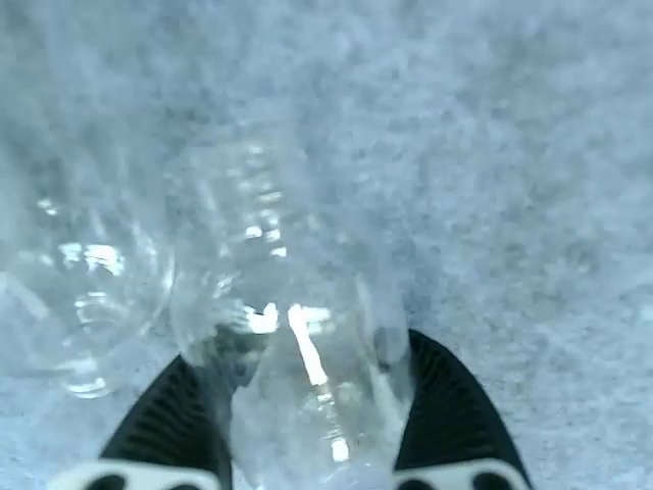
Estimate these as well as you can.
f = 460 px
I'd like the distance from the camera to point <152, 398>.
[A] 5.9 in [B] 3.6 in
B

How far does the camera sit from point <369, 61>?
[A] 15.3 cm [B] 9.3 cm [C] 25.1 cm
B

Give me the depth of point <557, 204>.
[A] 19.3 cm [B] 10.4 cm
B

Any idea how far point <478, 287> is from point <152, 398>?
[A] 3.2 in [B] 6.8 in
A

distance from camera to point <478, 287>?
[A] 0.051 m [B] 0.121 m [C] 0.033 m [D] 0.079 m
B

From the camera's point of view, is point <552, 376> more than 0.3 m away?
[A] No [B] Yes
A

